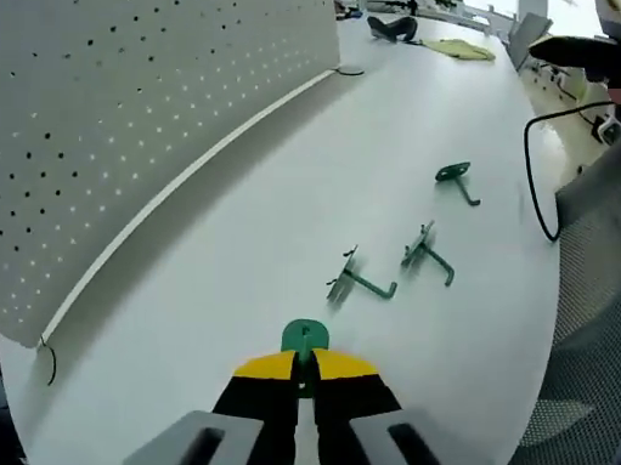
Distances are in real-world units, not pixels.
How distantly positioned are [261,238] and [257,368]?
0.147m

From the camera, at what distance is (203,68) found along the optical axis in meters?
0.237

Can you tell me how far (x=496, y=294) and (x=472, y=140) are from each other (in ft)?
0.708

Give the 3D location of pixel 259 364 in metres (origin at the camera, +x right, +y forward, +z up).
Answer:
(-0.019, 0.088, -0.051)

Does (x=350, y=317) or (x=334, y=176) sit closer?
(x=350, y=317)

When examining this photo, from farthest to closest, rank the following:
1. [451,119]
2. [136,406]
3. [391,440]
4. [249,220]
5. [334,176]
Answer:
[451,119] → [334,176] → [249,220] → [136,406] → [391,440]

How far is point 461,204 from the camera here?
0.715 feet

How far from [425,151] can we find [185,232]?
11.01 inches

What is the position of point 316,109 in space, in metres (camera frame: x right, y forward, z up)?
(0.010, 0.351, 0.182)

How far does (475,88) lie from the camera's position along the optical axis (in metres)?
0.384

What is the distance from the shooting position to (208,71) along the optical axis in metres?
0.243

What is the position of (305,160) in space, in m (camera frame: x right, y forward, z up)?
(-0.005, 0.278, 0.080)

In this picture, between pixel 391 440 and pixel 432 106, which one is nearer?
pixel 391 440

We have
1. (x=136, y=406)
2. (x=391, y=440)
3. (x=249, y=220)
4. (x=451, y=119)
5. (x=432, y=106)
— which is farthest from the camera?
(x=432, y=106)

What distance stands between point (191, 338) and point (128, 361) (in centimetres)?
7.2

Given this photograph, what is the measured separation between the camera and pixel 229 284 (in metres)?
0.198

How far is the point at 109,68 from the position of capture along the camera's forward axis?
0.482ft

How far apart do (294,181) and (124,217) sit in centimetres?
19.9

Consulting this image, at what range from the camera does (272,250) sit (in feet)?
0.698

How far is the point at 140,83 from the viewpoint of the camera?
7.23 inches

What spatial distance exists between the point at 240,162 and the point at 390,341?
251mm

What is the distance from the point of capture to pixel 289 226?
0.226 meters

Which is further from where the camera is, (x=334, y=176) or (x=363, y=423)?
(x=334, y=176)
